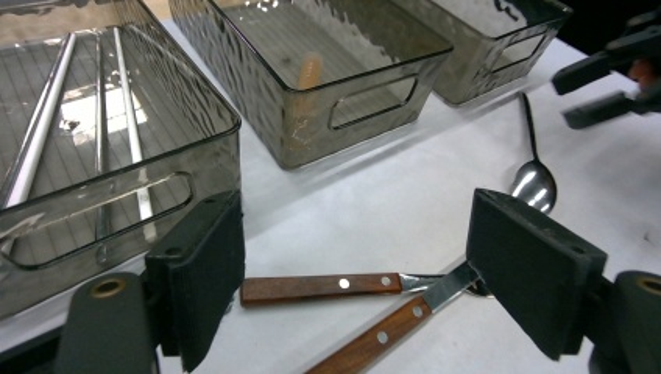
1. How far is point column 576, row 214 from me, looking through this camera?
approx. 28.4 cm
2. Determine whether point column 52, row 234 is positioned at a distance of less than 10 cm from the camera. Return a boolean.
false
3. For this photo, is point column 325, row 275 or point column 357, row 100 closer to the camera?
point column 325, row 275
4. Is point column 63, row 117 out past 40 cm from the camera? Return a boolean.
false
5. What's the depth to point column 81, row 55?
approx. 30.4 cm
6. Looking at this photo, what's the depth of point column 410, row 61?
approx. 24.4 cm
